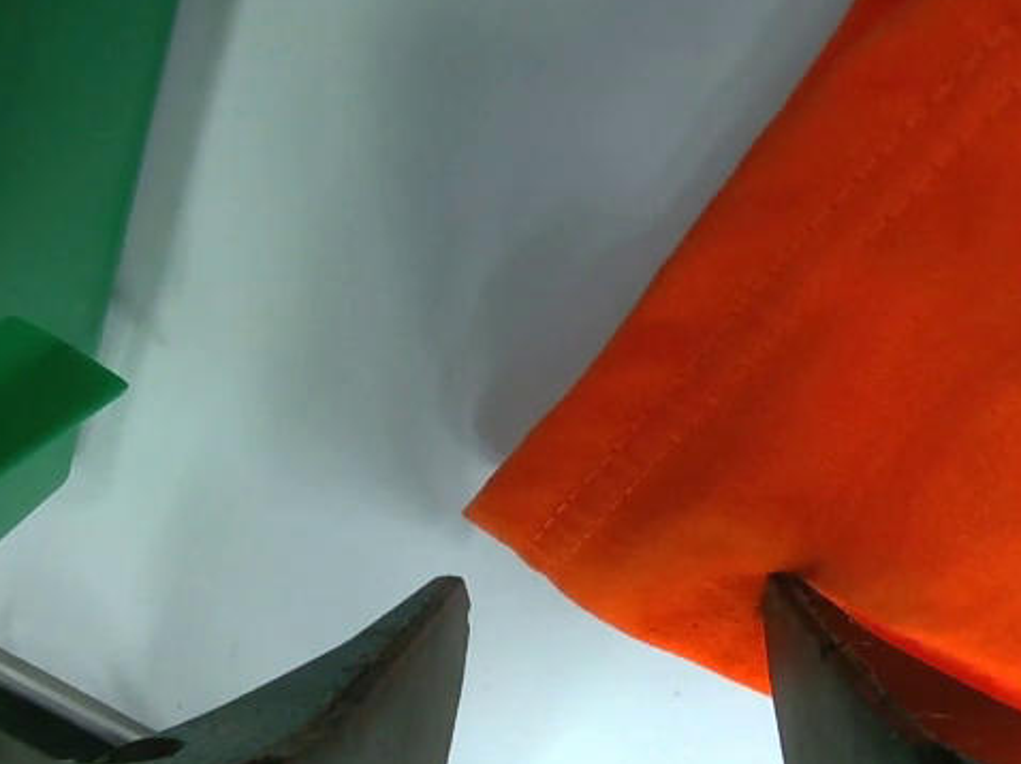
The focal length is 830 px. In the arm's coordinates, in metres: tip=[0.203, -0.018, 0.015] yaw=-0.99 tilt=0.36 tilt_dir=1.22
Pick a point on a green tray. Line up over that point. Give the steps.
Green tray: pixel (48, 60)
Where the gripper would land: (604, 583)
Offset right in the picture: about -0.053 m
Offset up in the picture: about 0.087 m
Picture right, in the arm's axes = (cos(yaw), sin(yaw)) = (cos(-0.99), sin(-0.99)) = (0.549, -0.836)
Picture up, in the arm's axes = (-sin(yaw), cos(yaw)) = (0.836, 0.549)
Move = offset right * picture right + offset up * picture up = -0.053 * (0.549, -0.836) + 0.087 * (0.836, 0.549) = (0.044, 0.092) m
Target = tip + move = (0.203, -0.018) + (0.044, 0.092) = (0.247, 0.074) m
Length of the move = sqrt(0.044^2 + 0.092^2) = 0.102 m
Already lined up (within 0.02 m)? 0.102 >= 0.02, so no
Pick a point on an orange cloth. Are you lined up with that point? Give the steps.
Orange cloth: pixel (960, 370)
Where the gripper would land: (604, 583)
Offset right in the picture: about 0.050 m
Offset up in the picture: about 0.049 m
Picture right, in the arm's axes = (cos(yaw), sin(yaw)) = (cos(-0.99), sin(-0.99)) = (0.549, -0.836)
Picture up, in the arm's axes = (-sin(yaw), cos(yaw)) = (0.836, 0.549)
Move = offset right * picture right + offset up * picture up = 0.050 * (0.549, -0.836) + 0.049 * (0.836, 0.549) = (0.068, -0.015) m
Target = tip + move = (0.203, -0.018) + (0.068, -0.015) = (0.271, -0.033) m
Length of the move = sqrt(0.068^2 + (-0.015)^2) = 0.070 m
Lined up (within 0.02 m)? 0.070 >= 0.02, so no
